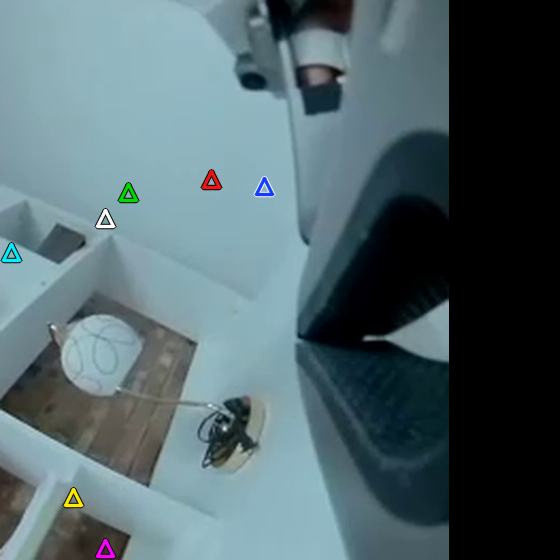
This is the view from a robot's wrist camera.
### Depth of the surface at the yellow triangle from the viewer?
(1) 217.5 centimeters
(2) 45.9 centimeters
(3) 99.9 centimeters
(2) 45.9 centimeters

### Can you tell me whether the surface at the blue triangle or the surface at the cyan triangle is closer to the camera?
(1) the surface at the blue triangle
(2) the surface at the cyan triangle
(2) the surface at the cyan triangle

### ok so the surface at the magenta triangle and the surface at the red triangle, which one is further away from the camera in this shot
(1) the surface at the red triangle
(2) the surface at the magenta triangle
(1) the surface at the red triangle

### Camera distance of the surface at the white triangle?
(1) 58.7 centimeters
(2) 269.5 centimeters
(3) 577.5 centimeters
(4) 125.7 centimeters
(4) 125.7 centimeters

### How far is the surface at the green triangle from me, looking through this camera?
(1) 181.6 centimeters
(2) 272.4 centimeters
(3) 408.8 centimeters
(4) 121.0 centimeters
(4) 121.0 centimeters

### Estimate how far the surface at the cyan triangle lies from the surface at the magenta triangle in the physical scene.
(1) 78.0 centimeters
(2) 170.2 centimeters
(1) 78.0 centimeters

